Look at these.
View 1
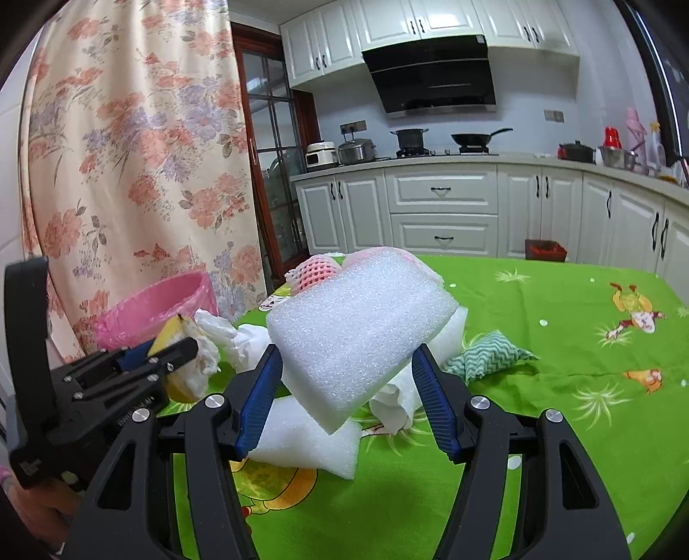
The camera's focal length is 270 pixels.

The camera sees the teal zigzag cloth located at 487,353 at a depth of 206mm.
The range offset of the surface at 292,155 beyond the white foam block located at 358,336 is 2104mm.
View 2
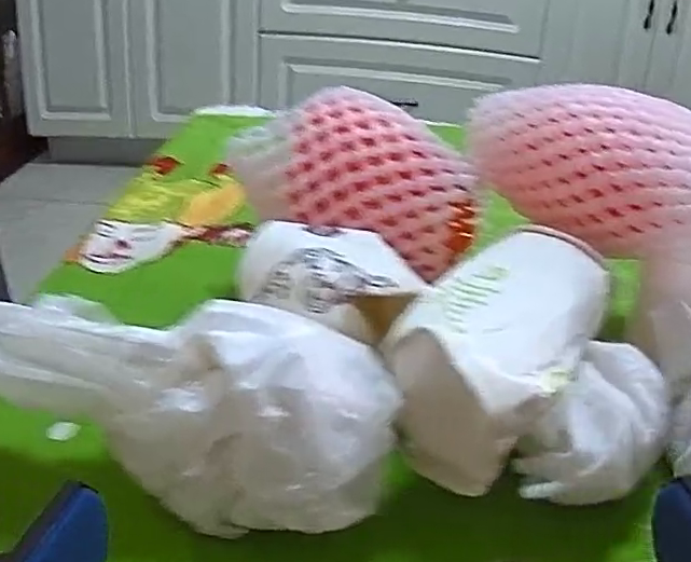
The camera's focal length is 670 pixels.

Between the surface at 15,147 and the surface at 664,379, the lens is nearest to the surface at 664,379.
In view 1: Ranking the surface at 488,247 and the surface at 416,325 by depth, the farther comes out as the surface at 488,247.
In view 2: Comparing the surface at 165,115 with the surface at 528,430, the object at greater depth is the surface at 165,115.
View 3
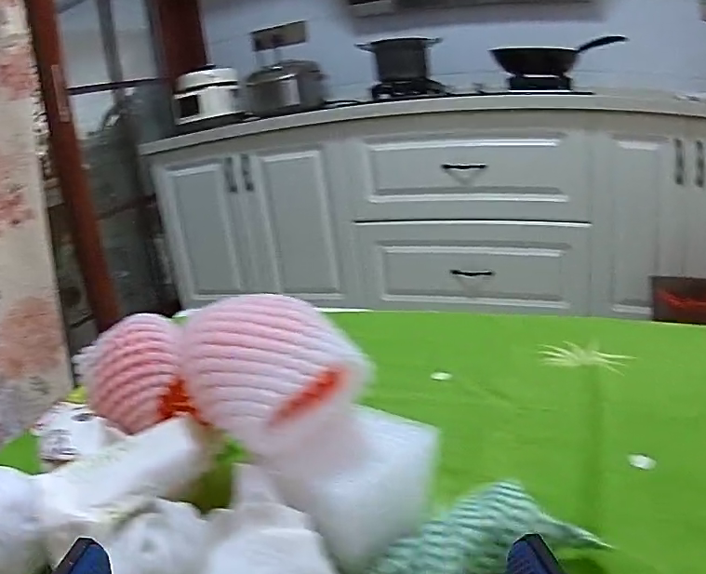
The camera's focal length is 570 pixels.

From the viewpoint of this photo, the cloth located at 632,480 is 264mm away.
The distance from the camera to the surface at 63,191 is 1864mm.
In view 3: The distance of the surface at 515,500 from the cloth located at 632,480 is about 92mm.
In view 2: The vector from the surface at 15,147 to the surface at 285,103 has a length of 931mm.
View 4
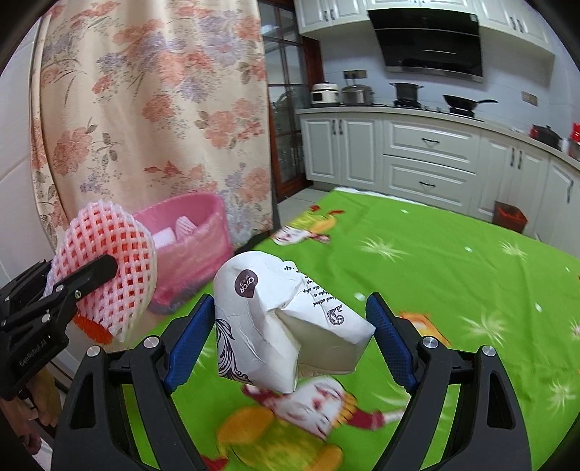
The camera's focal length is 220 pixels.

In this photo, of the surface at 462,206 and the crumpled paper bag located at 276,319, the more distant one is the surface at 462,206.
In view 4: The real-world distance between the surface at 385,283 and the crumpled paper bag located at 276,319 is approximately 204mm.
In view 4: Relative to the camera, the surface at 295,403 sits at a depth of 153mm.
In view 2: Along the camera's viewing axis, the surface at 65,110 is 1856mm out.
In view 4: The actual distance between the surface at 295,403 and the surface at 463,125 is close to 1656mm.
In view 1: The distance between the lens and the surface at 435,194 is 1557mm.
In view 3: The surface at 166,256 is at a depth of 2307mm.
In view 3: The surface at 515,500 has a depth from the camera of 220mm.
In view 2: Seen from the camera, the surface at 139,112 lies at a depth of 1827mm.
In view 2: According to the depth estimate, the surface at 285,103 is 1758mm from the camera.
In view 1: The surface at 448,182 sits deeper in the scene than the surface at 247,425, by 1415mm.
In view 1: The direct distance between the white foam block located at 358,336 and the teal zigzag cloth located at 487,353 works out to 156mm.
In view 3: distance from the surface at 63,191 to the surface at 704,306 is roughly 2061mm
